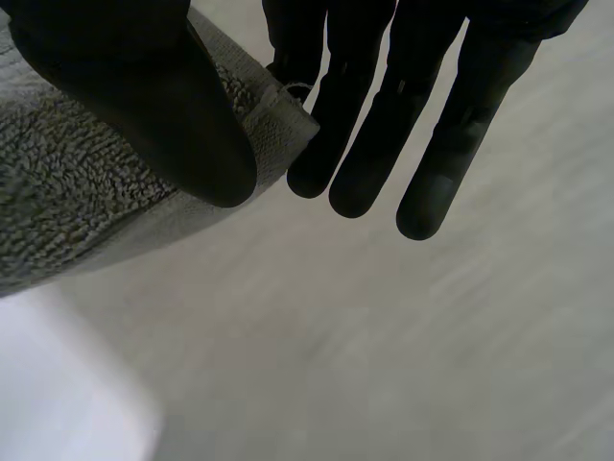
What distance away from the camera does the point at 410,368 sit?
0.656m

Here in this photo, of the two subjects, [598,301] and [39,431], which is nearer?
[39,431]

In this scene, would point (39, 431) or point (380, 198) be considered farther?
point (380, 198)

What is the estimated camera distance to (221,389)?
0.610 metres

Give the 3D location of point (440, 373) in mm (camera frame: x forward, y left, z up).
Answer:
(667, -243, -258)

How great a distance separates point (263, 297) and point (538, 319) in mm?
501

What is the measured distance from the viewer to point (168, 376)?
1.946ft

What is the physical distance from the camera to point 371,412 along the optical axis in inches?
25.95

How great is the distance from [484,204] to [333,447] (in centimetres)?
49.3

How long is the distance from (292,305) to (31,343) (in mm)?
359

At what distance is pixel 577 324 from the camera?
695 mm

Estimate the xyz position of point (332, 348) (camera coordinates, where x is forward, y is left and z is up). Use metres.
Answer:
(0.627, -0.048, -0.200)

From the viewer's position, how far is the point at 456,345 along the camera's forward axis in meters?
0.663

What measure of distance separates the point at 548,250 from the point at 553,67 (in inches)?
12.02

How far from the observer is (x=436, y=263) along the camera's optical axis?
632 millimetres

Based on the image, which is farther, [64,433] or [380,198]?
[380,198]

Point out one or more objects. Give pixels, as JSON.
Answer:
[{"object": "towel", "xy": [67, 193]}]

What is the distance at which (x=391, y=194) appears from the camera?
60.0 cm
